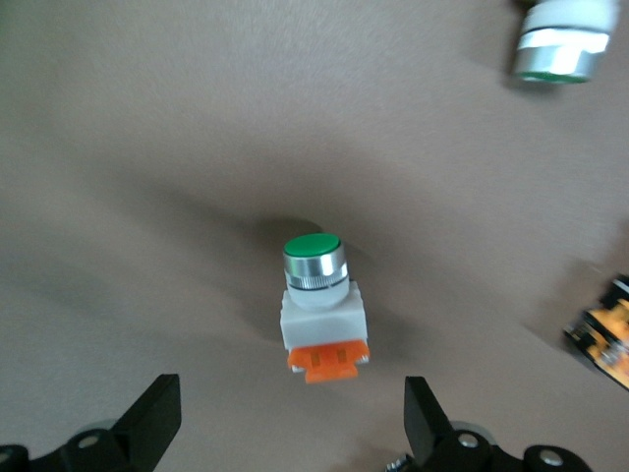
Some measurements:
green-tipped button (x, y): (318,306)
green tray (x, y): not in view
